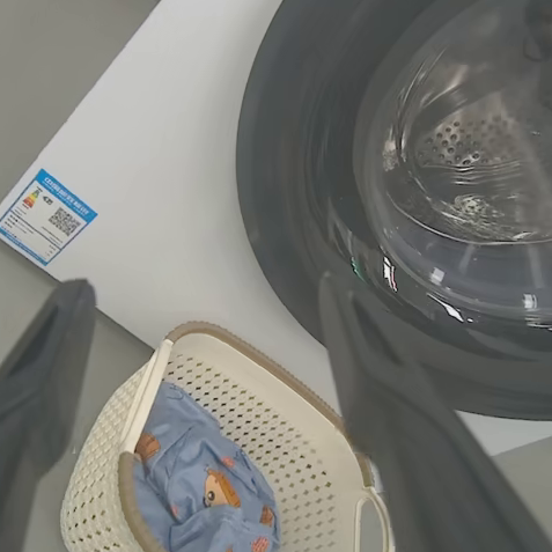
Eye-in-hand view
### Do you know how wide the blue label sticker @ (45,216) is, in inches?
Approximately 2.4in

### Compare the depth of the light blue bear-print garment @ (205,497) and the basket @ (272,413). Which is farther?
The basket

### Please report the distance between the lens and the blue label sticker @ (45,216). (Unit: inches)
Approximately 20.6in

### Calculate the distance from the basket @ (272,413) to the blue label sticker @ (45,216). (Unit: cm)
Approximately 30.4cm

